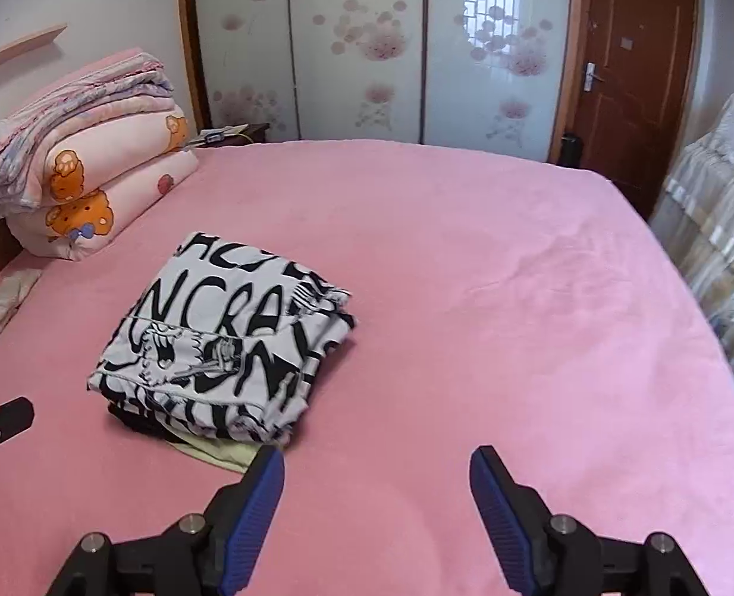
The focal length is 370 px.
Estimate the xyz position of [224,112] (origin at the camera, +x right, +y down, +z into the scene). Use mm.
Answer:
(-903, -1229, 2008)

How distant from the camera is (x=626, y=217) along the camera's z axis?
2.839 ft

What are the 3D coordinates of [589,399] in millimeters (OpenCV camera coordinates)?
(310, 130, 424)

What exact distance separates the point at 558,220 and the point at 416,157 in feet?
1.74

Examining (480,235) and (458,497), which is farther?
(480,235)

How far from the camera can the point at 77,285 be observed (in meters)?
0.72

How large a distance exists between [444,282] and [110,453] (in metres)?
0.60

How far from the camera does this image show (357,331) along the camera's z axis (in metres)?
0.54

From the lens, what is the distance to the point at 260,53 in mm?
1719

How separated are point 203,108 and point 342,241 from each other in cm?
196.4

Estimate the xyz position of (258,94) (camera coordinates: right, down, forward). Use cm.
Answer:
(-64.8, -125.4, 189.9)

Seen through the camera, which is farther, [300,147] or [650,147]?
[650,147]

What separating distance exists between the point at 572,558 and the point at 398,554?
311 millimetres

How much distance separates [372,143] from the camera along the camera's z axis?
4.214 ft

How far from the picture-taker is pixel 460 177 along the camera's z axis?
1.02 m

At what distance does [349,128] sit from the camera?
76.51 inches

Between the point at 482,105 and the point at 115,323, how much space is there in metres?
1.87

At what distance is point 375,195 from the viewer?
919 millimetres

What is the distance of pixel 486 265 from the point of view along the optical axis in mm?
674

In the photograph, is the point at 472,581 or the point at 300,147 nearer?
the point at 472,581

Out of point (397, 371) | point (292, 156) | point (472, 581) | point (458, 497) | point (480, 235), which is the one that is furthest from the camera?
point (292, 156)

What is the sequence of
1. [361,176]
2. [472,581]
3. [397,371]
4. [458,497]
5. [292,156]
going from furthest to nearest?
1. [292,156]
2. [361,176]
3. [397,371]
4. [458,497]
5. [472,581]

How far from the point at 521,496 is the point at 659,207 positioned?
1952 mm
